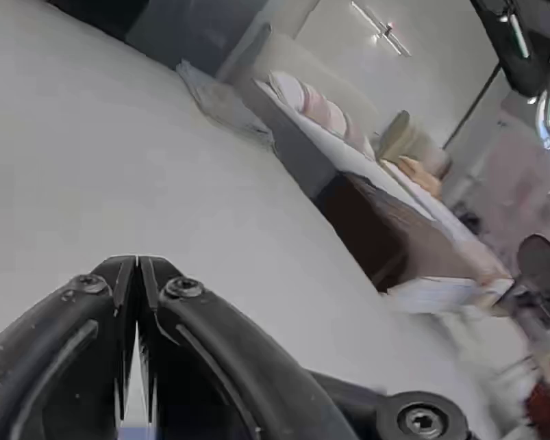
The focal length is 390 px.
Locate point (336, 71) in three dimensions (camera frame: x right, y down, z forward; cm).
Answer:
(66.1, -140.5, 368.3)

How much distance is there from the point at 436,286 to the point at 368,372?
181.1 centimetres

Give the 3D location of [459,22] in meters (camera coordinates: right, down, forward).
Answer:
(2.482, -2.169, 4.235)

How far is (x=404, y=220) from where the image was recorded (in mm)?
2201

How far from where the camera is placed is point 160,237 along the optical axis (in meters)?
0.52

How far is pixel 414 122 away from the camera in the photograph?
4.78 metres

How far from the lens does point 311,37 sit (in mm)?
3279

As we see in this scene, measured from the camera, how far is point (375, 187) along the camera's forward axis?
236.7 cm

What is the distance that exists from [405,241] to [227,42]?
2.13 meters

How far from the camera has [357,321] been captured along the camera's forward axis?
77.0cm

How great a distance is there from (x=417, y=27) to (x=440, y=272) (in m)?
2.93

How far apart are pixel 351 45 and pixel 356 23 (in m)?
0.22

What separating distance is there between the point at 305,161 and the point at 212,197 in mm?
1735

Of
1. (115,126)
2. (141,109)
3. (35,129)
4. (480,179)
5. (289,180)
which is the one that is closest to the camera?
(35,129)

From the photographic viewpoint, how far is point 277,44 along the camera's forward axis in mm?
2966

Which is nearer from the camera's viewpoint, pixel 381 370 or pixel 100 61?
pixel 381 370

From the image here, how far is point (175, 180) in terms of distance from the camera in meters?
0.68

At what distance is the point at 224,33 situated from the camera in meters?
2.88

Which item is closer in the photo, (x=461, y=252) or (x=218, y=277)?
(x=218, y=277)

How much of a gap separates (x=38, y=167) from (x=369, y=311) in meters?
0.72

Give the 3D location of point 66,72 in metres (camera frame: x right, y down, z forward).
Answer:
(-0.428, -0.295, 0.679)

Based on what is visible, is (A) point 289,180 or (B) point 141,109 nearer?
(B) point 141,109

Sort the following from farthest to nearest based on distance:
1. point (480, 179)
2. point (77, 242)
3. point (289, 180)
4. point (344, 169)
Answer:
1. point (480, 179)
2. point (344, 169)
3. point (289, 180)
4. point (77, 242)
